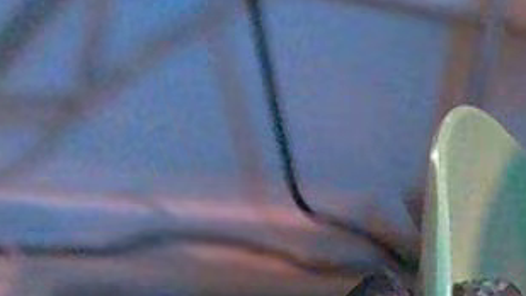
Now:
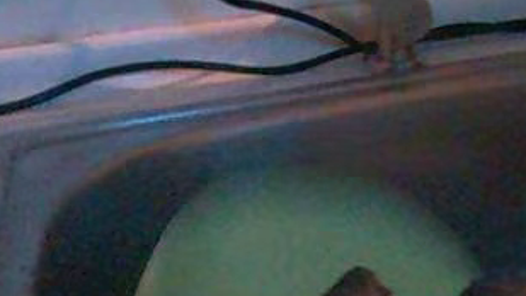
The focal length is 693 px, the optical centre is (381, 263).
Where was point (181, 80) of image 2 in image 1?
[241, 259]
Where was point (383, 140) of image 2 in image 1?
out of view
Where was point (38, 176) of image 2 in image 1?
out of view
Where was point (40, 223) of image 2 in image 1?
out of view
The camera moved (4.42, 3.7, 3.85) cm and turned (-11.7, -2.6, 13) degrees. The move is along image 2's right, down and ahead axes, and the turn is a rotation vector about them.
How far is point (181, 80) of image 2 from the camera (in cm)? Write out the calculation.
In image 1: (241, 259)
Lens distortion: small
Without the rotation = (241, 259) rotated by (11.7, 2.6, -13) degrees = (258, 146)
Parallax in x = 258 - 181 = 77 px
Pixels from centre = 258 - 381 = -123 px
Depth = (focal length * move right - pixels from centre * move ahead) / parallax = (693 * 4.42 - (-123) * 3.85) / 77 = (3063.06 - (-473.55)) / 77 = 3536.61 / 77 = 45.9 cm
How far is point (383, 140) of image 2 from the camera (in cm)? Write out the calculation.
In image 1: out of view, so can't triangulate
Depth: about 43.3 cm
